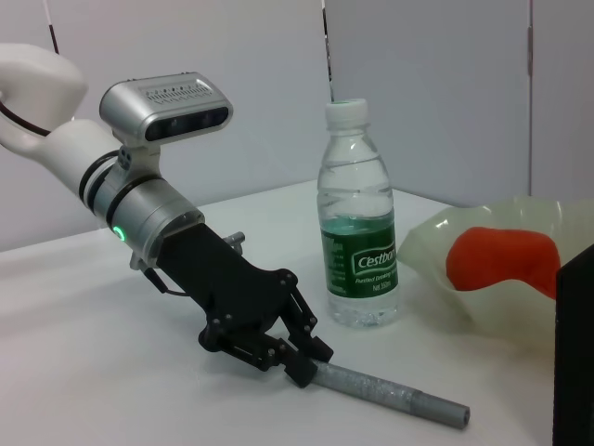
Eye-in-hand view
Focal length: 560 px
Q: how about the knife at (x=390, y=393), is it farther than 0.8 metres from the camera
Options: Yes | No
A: No
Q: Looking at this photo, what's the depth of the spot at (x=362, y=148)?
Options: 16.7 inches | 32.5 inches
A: 16.7 inches
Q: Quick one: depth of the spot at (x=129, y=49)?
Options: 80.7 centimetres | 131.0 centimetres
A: 80.7 centimetres
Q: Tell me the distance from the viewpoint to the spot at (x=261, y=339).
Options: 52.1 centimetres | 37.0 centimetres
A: 37.0 centimetres
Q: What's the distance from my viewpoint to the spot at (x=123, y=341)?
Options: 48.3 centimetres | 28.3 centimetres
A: 48.3 centimetres
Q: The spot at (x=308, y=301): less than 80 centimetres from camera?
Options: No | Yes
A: Yes
